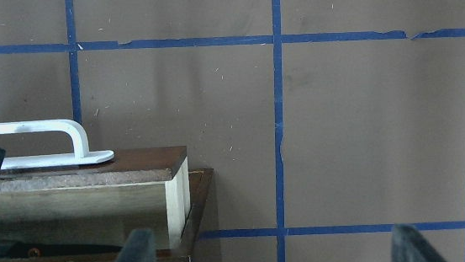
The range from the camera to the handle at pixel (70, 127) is 0.347 m.
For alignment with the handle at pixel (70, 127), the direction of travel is left.
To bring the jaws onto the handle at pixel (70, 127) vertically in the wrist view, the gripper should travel 0.010 m up.
